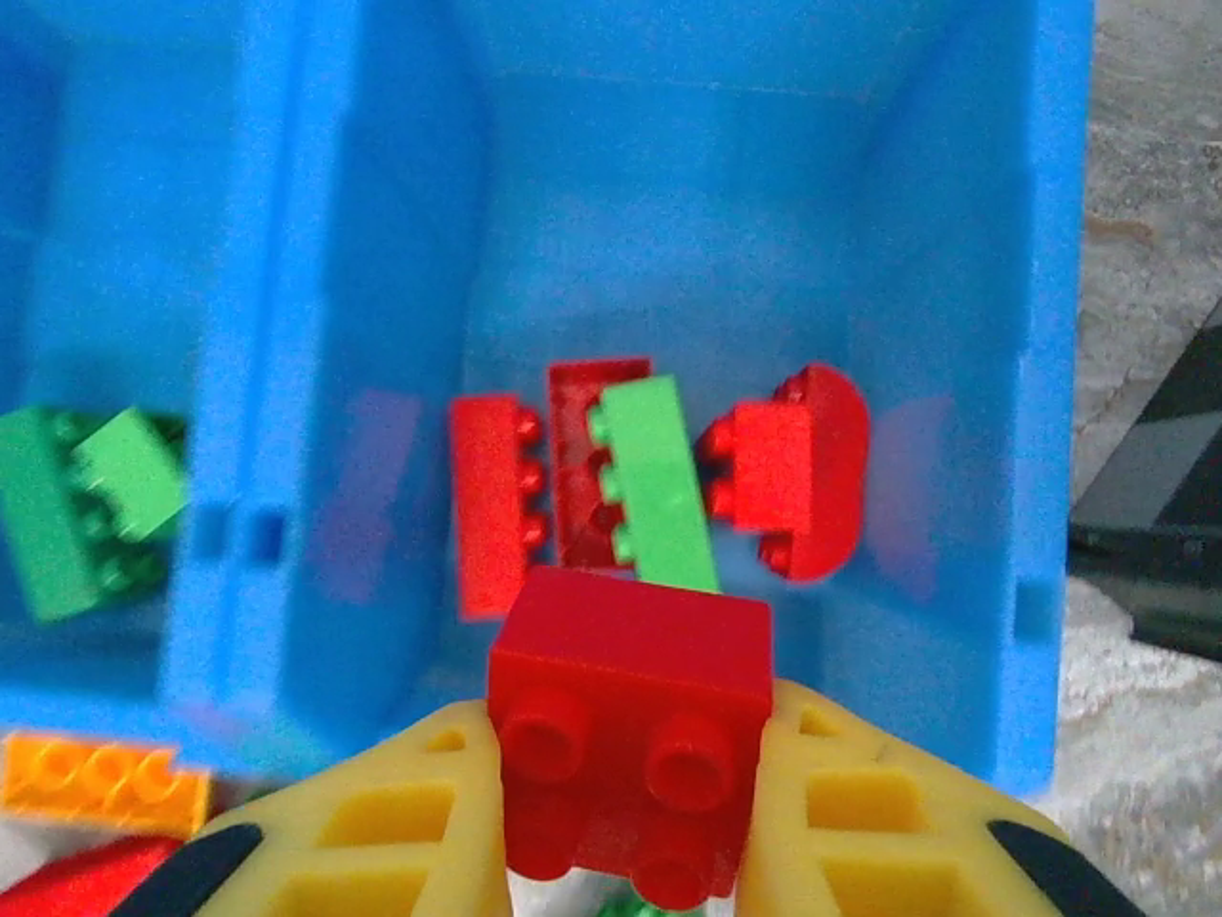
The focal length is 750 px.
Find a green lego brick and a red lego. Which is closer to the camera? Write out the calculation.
Green lego brick: pixel (638, 425), depth ≈ 19.2 cm
Red lego: pixel (631, 688), depth ≈ 8.1 cm
Comparison: 8.1 < 19.2
Answer: red lego
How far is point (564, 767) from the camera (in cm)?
8.1
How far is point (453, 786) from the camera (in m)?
0.070
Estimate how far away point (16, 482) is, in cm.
21.9
